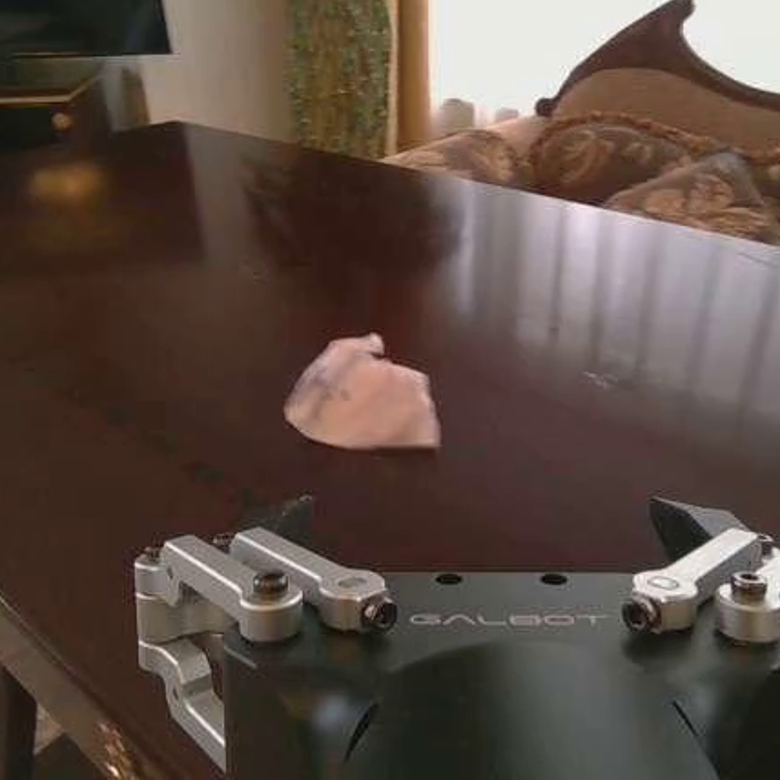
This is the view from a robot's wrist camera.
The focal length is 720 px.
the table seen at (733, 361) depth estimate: 33 centimetres
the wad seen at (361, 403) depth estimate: 28 centimetres
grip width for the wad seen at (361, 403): 6 centimetres
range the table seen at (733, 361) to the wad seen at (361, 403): 18 centimetres
